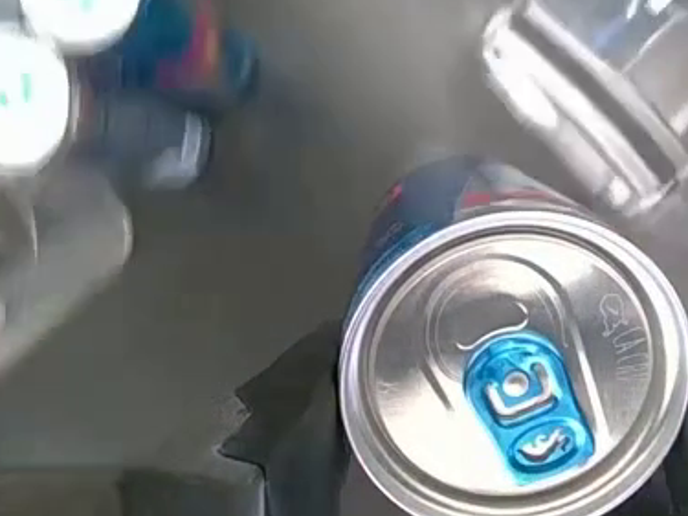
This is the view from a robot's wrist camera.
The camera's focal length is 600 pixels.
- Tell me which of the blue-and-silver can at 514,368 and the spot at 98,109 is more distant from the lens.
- The spot at 98,109, it's more distant.
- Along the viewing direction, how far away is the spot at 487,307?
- The camera is 3.3 in from the spot at 487,307.
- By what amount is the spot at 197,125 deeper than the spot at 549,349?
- I'd say 11.7 in.
